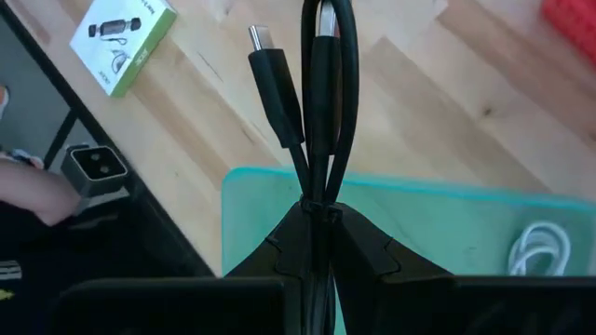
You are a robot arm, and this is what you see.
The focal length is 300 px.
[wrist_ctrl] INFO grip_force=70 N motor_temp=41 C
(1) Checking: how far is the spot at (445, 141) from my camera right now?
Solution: 8.8 in
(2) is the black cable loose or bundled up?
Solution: bundled together
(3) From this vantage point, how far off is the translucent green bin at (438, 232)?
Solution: 9.2 in
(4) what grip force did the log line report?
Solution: The grip force was 70 N.
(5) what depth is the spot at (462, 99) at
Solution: 8.5 in
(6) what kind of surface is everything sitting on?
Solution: A light wood tabletop with visible grain.
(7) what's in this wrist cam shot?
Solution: A black gripper is holding a bundled black cable with a metal-tipped connector over a wooden table, with a teal-green bin below and a small white-and-green box off to the upper left.
